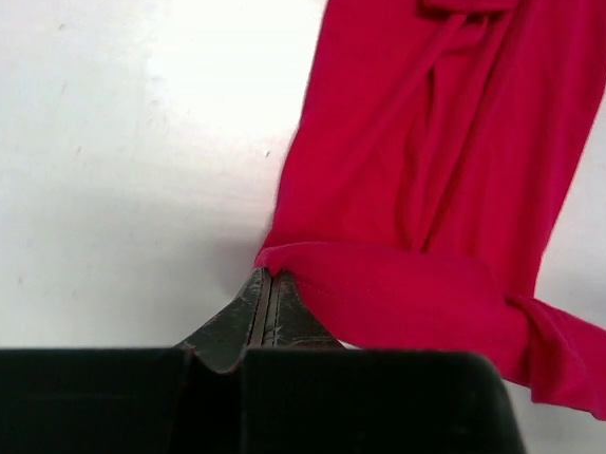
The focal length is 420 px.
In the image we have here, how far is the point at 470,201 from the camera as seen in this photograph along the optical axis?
27.9 cm

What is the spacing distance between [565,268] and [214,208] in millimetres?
262

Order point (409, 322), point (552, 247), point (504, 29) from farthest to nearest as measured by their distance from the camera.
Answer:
point (552, 247) > point (504, 29) > point (409, 322)

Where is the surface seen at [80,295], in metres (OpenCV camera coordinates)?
(-0.145, 0.045, 0.264)

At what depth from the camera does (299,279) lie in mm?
157

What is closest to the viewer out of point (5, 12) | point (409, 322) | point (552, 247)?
point (409, 322)

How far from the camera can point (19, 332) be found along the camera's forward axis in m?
0.262

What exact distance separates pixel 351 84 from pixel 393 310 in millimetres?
152

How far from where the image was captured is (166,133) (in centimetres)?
25.4

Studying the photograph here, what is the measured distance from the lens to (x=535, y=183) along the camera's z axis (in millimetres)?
283

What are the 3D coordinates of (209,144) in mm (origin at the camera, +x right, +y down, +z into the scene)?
(-59, -52, 259)

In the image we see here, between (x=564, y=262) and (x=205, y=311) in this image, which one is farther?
(x=564, y=262)

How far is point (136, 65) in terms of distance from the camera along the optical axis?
0.245 meters

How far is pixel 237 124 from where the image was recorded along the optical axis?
259 mm

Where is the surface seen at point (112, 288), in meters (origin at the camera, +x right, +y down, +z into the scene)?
(-0.125, 0.041, 0.266)

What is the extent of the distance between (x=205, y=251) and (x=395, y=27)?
184 millimetres

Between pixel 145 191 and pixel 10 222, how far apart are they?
0.280 ft

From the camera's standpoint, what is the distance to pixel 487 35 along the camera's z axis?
26.1 centimetres

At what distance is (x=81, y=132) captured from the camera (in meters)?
0.246

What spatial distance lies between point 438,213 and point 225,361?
0.777 feet

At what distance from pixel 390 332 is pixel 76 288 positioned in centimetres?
20.4

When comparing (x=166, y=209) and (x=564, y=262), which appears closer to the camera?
(x=166, y=209)
